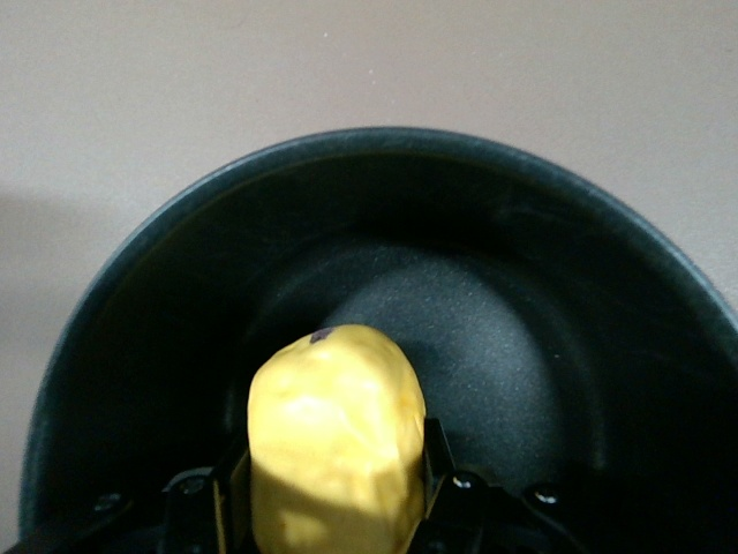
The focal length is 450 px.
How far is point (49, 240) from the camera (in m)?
0.21
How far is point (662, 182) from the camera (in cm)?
17.3
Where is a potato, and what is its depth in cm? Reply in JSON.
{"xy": [337, 404], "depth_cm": 12.7}
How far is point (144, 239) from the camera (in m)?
0.11
